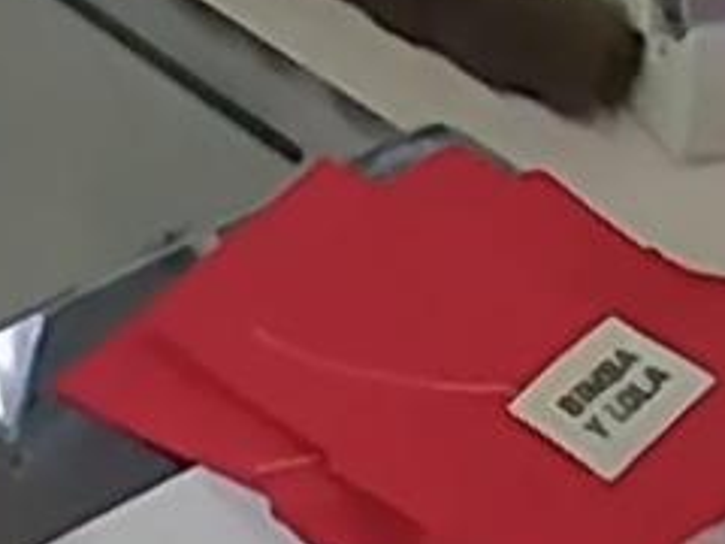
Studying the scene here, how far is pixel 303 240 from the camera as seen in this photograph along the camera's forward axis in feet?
1.929

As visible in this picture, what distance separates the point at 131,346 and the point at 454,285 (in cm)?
10.0

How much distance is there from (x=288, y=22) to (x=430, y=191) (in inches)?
5.42

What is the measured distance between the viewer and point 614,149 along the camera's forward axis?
0.680 m

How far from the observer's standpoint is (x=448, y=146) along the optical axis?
0.640m

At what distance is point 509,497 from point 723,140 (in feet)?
0.696

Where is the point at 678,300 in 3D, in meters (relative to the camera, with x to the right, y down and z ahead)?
(0.090, 0.008, 0.577)

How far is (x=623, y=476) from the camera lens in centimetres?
52.6

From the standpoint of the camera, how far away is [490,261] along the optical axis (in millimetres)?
596

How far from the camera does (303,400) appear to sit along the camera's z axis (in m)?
0.534

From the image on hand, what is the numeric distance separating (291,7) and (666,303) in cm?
22.2

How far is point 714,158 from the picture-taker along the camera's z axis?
2.223ft

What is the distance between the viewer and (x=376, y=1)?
72.3 cm

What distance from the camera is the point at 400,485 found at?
51.1cm

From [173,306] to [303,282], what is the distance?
0.133ft

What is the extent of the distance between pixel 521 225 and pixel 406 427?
0.109 m

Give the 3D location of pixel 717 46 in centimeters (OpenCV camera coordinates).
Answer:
(11.9, -7.6, 66.8)

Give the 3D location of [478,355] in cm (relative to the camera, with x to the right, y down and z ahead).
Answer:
(3.2, 2.3, 55.1)
